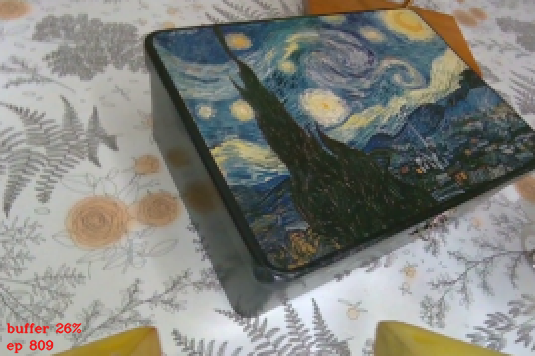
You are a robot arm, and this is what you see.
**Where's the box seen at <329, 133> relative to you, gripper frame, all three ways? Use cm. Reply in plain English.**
The move is 3.8 centimeters to the right, 2.5 centimeters up and 13.7 centimeters forward.

